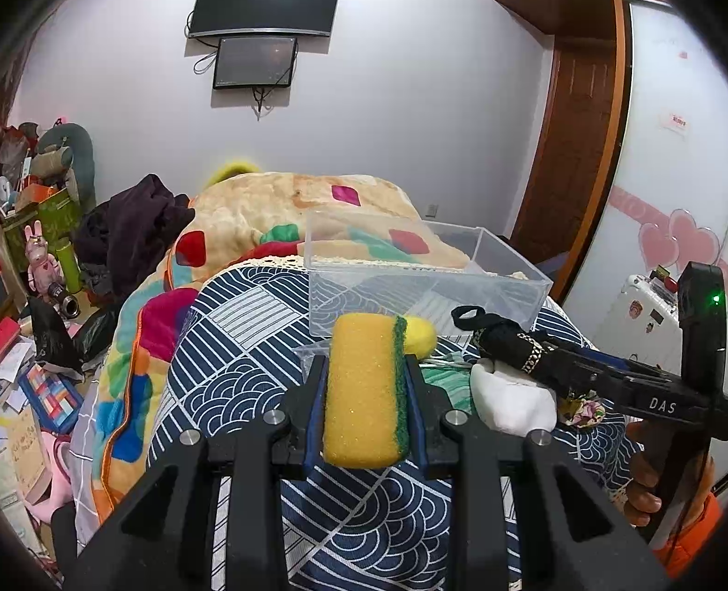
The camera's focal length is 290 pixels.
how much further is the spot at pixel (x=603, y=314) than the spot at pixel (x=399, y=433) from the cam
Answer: The range offset of the spot at pixel (x=603, y=314) beyond the spot at pixel (x=399, y=433) is 903 mm.
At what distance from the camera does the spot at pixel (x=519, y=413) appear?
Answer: From where the picture was taken, the spot at pixel (x=519, y=413) is about 143 mm away.
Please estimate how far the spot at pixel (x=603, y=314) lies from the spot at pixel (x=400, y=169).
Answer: Going straight from the spot at pixel (x=603, y=314) to the spot at pixel (x=400, y=169) covers 1428 mm.
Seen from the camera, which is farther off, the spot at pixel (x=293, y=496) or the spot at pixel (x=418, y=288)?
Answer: Out of the spot at pixel (x=293, y=496) and the spot at pixel (x=418, y=288), the one further from the camera is the spot at pixel (x=418, y=288).
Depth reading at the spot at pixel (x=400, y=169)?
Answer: The depth of the spot at pixel (x=400, y=169) is 1658 mm.
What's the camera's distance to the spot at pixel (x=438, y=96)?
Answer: From where the picture was taken, the spot at pixel (x=438, y=96) is about 1411 mm away.
